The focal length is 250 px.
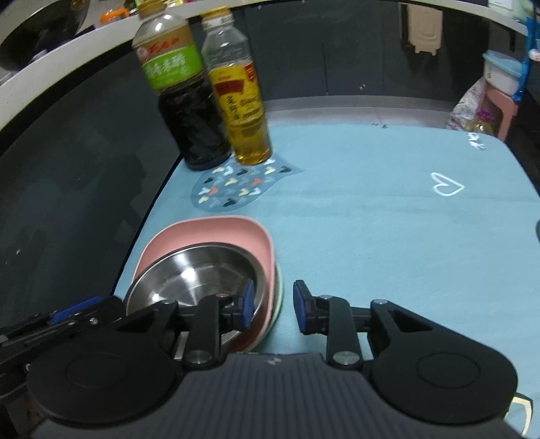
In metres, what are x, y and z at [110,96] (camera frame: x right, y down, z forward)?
(-0.287, -0.227, 0.337)

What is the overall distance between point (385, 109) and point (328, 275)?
4.828 feet

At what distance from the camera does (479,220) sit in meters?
0.22

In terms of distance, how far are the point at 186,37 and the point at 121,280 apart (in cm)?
30.4

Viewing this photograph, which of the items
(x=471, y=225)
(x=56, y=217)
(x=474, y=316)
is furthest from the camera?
(x=56, y=217)

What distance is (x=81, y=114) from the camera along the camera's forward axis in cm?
28.2

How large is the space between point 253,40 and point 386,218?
1.33 meters

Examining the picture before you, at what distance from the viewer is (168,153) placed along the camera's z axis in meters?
0.54

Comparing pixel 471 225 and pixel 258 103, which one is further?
pixel 258 103

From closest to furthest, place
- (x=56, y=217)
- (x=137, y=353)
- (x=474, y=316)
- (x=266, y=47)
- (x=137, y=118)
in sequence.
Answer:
(x=137, y=353) → (x=474, y=316) → (x=56, y=217) → (x=137, y=118) → (x=266, y=47)

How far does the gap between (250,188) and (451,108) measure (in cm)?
159.1

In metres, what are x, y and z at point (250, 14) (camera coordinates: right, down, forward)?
(-0.110, -1.099, 0.976)

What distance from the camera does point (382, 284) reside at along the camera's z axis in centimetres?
20.7

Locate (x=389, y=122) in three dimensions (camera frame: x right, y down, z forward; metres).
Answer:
(0.669, -0.582, 1.239)

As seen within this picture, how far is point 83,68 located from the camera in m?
0.25

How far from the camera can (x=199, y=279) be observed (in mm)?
193

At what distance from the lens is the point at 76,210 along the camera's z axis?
0.977 ft

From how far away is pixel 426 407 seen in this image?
34 mm

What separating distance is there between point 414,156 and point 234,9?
117.1 centimetres

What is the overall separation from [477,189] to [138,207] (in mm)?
570

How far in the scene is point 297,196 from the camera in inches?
11.50

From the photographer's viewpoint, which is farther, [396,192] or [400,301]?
[396,192]

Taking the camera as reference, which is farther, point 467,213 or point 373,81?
point 373,81
